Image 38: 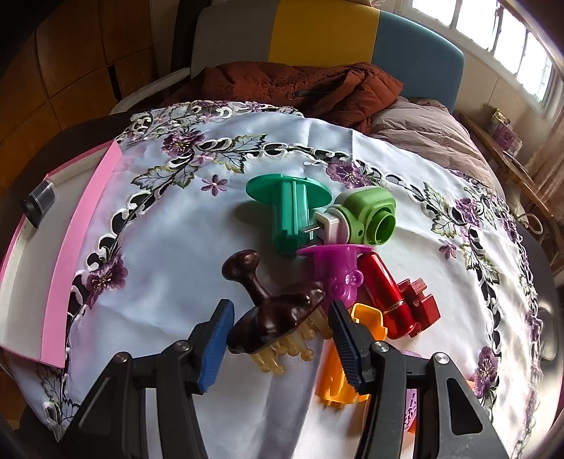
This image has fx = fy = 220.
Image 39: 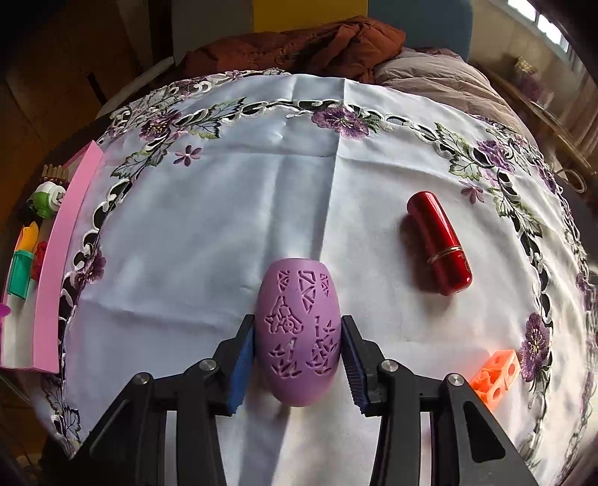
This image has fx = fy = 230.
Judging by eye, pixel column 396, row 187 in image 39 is 16.3 cm from the camera.
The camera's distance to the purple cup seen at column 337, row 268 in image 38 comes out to 13.7 cm.
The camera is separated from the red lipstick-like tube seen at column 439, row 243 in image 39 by 12.4 cm.
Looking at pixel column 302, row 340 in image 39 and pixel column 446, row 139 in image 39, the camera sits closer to pixel column 302, row 340 in image 39.
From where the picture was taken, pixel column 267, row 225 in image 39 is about 15.0 cm away.
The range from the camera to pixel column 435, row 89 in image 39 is 28.5 cm.
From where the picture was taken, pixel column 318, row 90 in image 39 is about 22.9 cm away.
